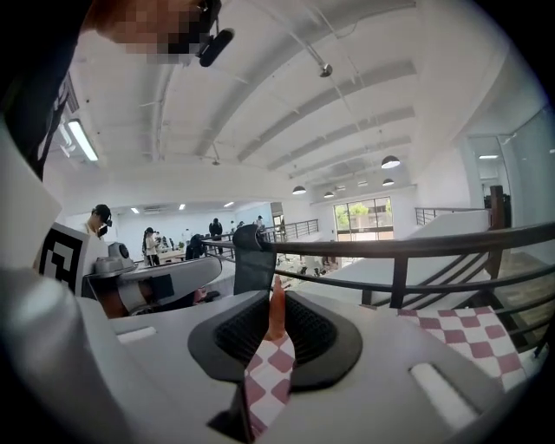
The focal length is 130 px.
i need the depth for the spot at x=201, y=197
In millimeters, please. 3704 mm
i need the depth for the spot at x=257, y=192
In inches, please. 195.8 in
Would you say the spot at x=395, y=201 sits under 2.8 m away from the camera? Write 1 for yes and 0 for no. 0
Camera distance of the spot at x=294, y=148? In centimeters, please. 420.8 cm
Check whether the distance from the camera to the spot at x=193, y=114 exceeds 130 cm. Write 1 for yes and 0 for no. 1
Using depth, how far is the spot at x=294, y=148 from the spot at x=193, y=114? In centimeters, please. 326.6 cm
